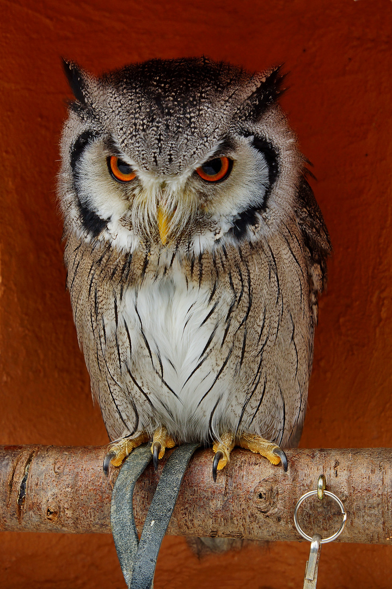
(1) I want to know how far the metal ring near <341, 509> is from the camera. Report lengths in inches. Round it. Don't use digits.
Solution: Fourteen inches
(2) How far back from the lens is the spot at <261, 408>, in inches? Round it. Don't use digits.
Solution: Sixteen inches
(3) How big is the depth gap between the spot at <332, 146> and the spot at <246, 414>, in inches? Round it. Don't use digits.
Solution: Four inches
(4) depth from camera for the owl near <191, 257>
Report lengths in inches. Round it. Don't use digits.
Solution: Fifteen inches
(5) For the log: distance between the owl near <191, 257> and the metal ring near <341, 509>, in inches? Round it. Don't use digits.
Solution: Five inches
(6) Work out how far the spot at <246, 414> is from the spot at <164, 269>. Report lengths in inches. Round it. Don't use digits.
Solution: Four inches
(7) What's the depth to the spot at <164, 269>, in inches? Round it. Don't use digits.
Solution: Fifteen inches
